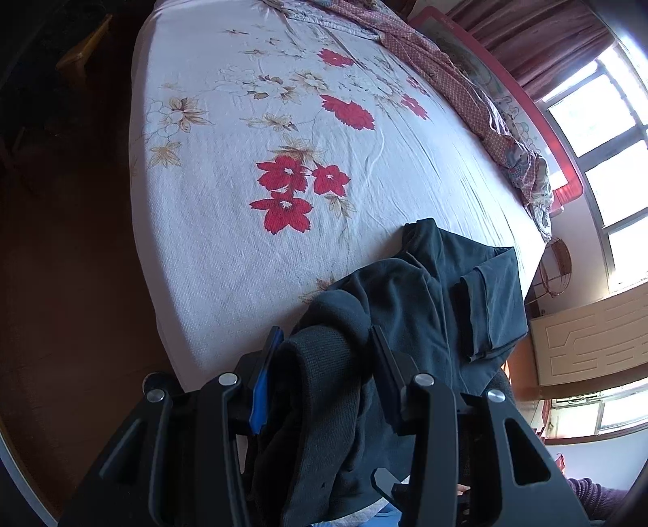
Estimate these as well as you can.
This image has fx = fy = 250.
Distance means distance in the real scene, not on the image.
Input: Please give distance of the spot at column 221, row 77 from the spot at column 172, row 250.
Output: 27.0 centimetres
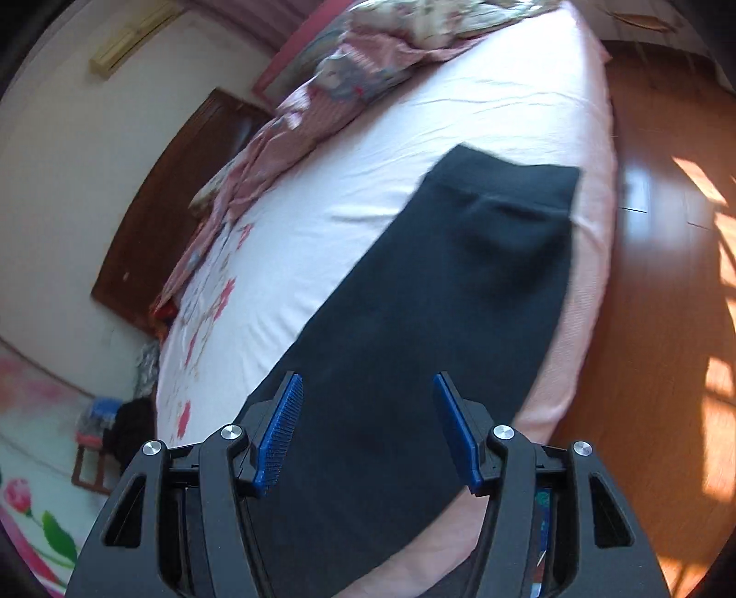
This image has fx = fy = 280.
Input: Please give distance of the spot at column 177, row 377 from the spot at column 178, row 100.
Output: 201.8 centimetres
